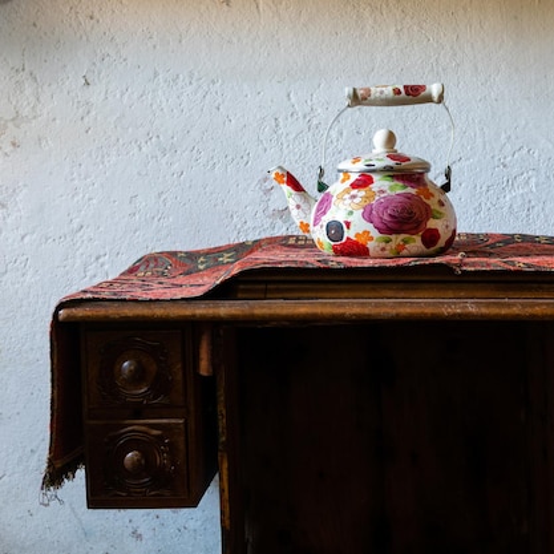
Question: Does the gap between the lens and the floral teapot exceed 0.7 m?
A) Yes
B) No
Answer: A)

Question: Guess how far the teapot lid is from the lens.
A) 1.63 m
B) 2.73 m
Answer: A)

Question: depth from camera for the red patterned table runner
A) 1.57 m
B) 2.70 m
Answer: A)

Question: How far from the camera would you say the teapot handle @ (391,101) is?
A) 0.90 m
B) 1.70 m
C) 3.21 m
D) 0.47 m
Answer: B)

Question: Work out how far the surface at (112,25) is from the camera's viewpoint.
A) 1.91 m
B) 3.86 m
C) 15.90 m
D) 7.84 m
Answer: A)

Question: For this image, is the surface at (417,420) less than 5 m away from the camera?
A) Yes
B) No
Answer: A)

